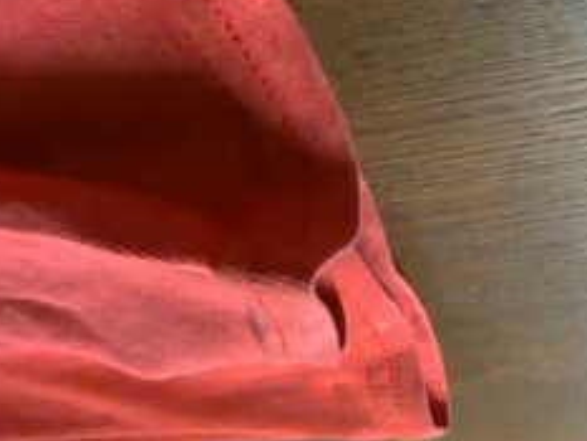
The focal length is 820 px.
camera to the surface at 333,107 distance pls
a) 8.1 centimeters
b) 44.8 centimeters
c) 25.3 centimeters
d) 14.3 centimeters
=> d
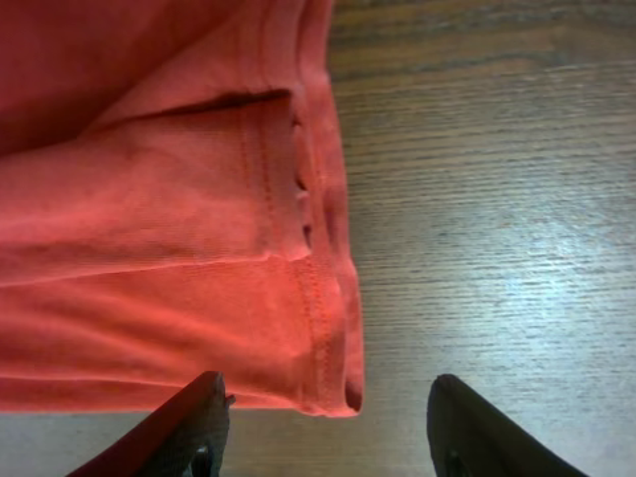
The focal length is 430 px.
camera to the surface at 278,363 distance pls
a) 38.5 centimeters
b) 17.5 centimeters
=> b
